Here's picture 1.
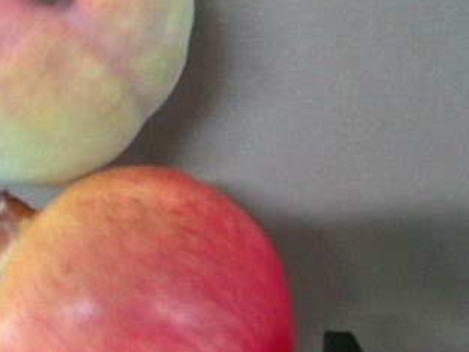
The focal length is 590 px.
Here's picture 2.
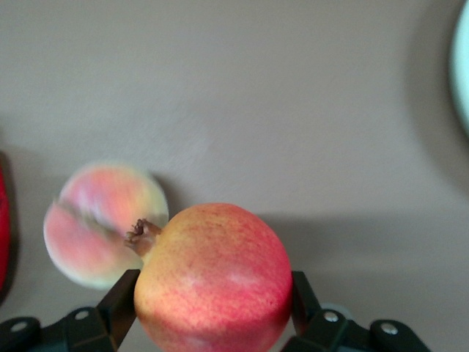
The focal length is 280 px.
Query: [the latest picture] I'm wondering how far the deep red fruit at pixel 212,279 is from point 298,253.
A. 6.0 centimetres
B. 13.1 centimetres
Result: B.
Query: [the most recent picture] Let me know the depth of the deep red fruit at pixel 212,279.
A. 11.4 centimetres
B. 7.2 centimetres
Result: A.
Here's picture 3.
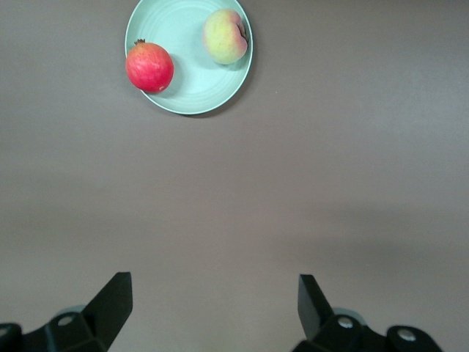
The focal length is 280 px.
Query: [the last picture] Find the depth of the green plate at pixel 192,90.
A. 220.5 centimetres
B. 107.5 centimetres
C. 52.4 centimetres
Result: C.
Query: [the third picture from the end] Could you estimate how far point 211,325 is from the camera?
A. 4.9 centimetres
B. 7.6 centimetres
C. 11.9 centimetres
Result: C.
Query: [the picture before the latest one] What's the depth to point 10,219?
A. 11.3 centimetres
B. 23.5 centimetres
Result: B.
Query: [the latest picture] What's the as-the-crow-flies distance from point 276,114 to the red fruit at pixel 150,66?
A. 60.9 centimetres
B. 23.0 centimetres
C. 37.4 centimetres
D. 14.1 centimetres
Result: B.
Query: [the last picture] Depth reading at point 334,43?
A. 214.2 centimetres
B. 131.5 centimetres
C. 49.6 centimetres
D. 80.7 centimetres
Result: C.
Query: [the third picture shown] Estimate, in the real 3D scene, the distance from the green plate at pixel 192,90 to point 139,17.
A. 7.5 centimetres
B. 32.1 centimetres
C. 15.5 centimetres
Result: C.
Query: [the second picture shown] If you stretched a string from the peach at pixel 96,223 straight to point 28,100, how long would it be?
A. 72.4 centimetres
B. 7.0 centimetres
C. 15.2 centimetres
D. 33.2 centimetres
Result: C.
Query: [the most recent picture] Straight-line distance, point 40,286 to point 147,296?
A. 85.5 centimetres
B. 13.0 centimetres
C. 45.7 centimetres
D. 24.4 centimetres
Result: D.
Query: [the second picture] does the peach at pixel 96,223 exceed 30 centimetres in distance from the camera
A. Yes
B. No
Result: B.
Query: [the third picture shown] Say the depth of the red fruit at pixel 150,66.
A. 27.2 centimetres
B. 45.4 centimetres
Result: B.
